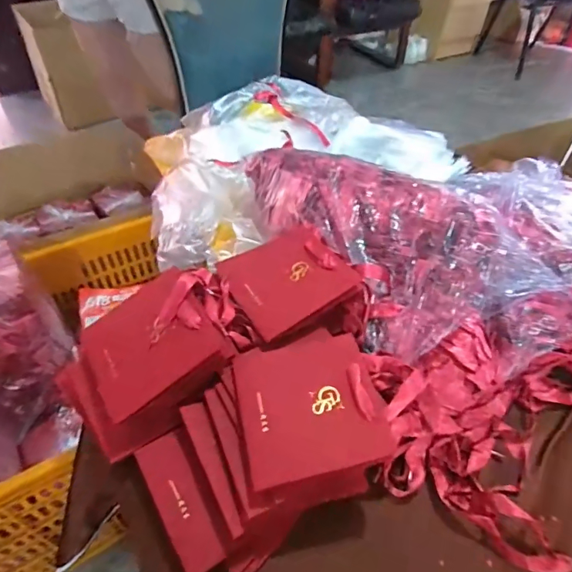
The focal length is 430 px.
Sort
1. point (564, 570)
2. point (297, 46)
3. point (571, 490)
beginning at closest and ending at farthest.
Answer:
point (564, 570) < point (571, 490) < point (297, 46)

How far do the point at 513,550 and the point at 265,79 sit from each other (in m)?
1.137

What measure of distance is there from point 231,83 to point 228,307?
87.0 cm

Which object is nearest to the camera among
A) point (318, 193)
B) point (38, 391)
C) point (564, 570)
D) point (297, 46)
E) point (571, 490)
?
point (564, 570)

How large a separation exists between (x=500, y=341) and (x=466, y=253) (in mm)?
129

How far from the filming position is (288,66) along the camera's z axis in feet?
8.011

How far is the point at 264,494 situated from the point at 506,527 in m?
0.277

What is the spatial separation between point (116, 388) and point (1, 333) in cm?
39.3

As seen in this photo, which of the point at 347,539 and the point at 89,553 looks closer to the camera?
the point at 347,539

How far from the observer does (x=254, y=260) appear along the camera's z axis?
58.6 centimetres

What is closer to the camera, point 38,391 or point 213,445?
point 213,445

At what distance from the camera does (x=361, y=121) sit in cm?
107.4

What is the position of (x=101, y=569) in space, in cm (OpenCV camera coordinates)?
(-34.9, 53.5, 82.2)

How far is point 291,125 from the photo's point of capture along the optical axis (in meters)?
0.979

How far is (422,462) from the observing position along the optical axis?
0.496m

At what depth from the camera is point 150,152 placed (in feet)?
3.429

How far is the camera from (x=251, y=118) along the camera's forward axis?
40.59 inches

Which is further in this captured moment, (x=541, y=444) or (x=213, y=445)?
(x=541, y=444)

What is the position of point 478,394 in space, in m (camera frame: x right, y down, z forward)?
(0.225, 0.127, 0.503)

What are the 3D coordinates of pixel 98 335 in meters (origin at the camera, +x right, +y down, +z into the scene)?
(-0.225, 0.059, 0.519)

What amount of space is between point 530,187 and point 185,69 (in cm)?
83.5

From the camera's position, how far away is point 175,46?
102.7cm

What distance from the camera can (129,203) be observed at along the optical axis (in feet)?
4.245
